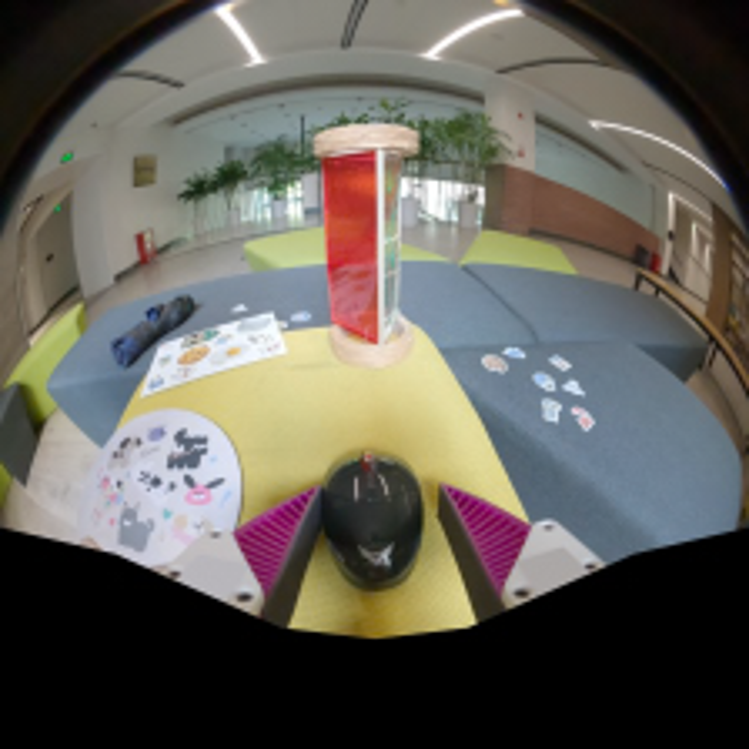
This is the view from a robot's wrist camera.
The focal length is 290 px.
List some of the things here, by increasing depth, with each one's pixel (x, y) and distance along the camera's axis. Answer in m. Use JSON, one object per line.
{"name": "small sticker", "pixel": [550, 409], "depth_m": 0.335}
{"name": "small sticker", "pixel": [543, 379], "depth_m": 0.382}
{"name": "rectangular white sticker sheet", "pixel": [252, 339], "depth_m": 0.386}
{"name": "small sticker", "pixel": [499, 366], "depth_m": 0.410}
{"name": "lime green ottoman", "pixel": [292, 249], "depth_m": 1.009}
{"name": "lime green ottoman", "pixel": [493, 245], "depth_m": 1.124}
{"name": "green potted plant", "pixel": [473, 142], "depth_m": 2.998}
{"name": "red fire extinguisher box", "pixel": [145, 242], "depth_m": 3.363}
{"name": "green potted plant", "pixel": [198, 188], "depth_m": 4.213}
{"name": "green potted plant", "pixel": [229, 175], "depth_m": 4.278}
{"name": "green potted plant", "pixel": [275, 165], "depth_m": 4.424}

